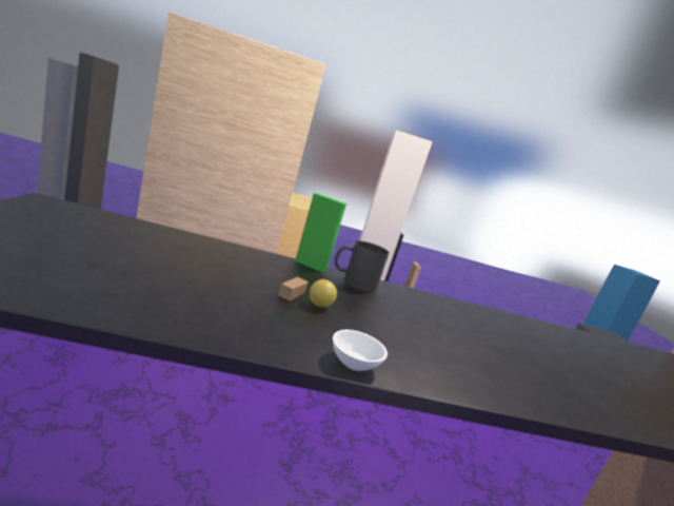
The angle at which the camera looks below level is 15 deg.
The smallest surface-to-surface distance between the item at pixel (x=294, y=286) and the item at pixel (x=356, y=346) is 17.4 cm.
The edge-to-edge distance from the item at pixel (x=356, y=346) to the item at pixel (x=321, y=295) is 13.1 cm.
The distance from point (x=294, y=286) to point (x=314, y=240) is 23.8 cm.
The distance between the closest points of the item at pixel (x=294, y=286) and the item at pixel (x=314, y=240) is 16.9 cm.
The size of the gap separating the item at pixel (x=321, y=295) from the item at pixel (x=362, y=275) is 15.7 cm.
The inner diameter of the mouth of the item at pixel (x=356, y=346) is 8.5 cm.
